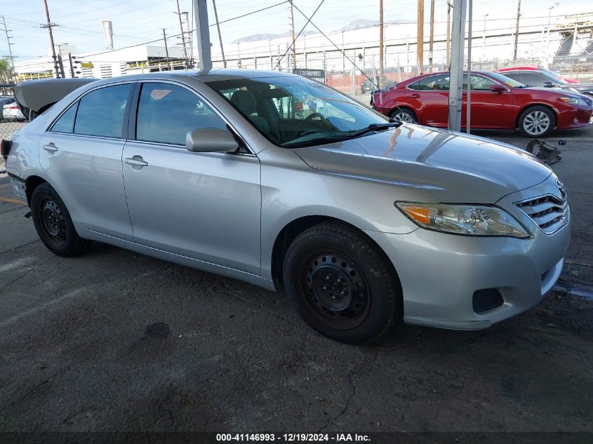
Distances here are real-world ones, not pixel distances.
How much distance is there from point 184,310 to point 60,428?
4.06 feet

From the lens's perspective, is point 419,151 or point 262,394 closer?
point 262,394

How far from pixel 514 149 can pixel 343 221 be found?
1.55m

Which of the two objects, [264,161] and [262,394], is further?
[264,161]

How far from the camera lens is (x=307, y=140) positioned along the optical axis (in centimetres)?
313

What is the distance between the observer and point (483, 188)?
8.32ft

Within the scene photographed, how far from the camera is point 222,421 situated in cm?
233

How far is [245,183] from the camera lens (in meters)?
3.01

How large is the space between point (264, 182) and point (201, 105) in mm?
836

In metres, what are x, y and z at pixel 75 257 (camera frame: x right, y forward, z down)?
(-2.10, 4.58, 0.34)

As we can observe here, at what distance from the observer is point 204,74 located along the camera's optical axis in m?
3.63

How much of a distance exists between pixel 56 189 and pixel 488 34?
1640 inches

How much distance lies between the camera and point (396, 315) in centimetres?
266

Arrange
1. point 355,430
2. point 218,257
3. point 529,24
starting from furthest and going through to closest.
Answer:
point 529,24 → point 218,257 → point 355,430

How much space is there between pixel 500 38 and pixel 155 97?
45.7 metres

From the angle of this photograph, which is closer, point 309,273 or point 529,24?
point 309,273

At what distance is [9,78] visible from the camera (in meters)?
64.6

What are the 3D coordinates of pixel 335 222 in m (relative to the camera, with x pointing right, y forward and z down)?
(0.22, 2.73, 0.00)

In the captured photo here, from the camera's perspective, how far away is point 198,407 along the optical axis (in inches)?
95.6

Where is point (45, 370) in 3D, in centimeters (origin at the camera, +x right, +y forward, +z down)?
(-146, 282, 87)

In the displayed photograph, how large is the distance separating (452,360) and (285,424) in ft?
3.45

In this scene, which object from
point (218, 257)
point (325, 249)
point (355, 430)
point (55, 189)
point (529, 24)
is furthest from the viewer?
point (529, 24)

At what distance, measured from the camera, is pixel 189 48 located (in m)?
54.3
